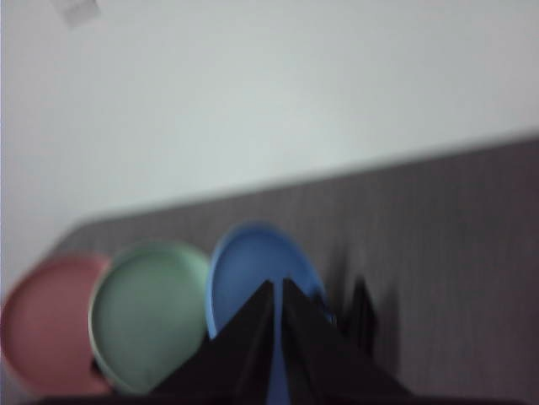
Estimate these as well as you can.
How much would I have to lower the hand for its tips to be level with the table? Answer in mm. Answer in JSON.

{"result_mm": 302}

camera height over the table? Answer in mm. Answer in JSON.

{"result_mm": 388}

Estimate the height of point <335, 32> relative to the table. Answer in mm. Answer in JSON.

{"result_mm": 253}

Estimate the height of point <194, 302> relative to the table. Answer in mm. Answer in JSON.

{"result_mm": 62}

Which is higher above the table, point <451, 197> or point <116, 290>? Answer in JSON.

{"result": "point <116, 290>"}

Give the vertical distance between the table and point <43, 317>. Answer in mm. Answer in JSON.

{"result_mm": 114}

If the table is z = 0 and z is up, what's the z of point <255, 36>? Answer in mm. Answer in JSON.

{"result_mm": 291}

